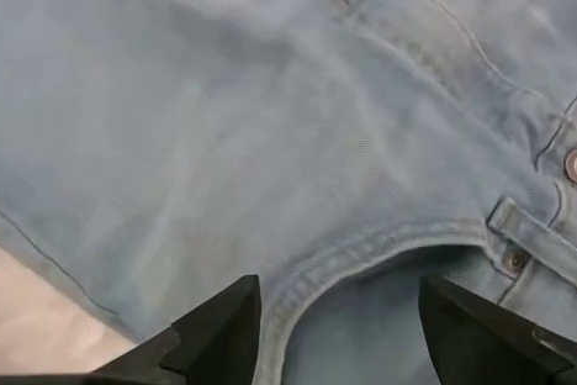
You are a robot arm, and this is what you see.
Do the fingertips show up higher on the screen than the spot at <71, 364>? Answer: yes
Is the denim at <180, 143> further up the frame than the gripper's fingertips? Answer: yes
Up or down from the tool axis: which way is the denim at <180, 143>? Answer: up
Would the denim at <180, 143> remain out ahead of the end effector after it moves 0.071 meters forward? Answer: yes
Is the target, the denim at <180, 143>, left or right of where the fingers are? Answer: left
